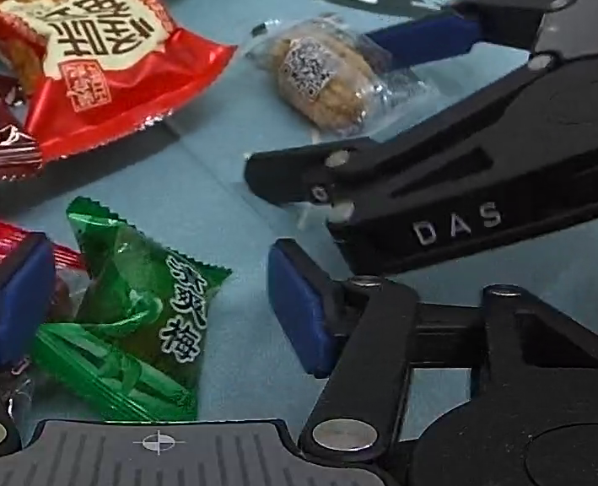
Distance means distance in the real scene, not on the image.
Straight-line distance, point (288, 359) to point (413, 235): 5.9 centimeters.
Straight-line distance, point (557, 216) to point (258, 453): 9.6 centimeters.
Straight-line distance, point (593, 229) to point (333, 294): 16.4 centimeters.
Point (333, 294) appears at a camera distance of 11.0 centimeters.
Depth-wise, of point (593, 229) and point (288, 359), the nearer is point (288, 359).
